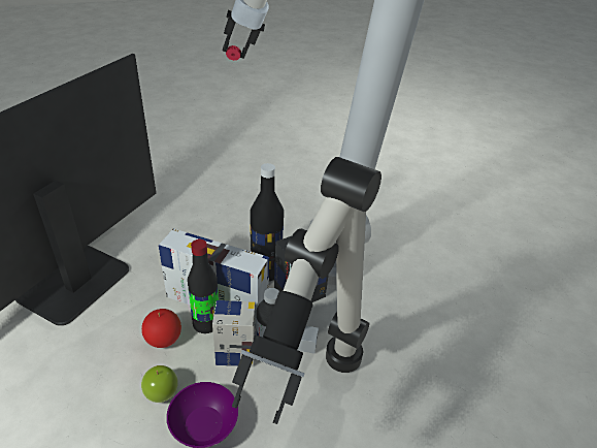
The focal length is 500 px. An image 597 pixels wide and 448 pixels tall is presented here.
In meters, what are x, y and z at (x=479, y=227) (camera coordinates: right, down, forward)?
(0.503, 0.010, 1.418)

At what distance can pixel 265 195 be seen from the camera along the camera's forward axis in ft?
3.53

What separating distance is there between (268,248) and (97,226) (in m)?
0.41

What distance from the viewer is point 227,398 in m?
0.93

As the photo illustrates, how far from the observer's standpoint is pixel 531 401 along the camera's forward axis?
1.00m

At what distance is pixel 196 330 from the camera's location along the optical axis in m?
1.08

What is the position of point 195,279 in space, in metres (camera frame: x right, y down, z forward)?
(-0.204, 0.109, 0.984)

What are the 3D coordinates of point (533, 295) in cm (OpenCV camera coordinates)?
(56.1, 17.1, 122.4)

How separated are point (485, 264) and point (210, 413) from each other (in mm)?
778

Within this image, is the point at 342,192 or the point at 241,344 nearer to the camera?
the point at 342,192

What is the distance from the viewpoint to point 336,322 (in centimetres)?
97.0

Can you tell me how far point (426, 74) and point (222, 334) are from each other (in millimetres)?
1714

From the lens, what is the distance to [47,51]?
226.8 cm

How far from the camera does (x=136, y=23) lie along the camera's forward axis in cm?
261.8

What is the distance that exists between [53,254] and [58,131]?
27.3cm

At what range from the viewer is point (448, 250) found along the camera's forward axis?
1335mm

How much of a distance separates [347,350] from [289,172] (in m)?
0.73

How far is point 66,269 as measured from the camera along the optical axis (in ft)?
3.56

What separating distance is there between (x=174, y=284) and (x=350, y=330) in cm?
41.1
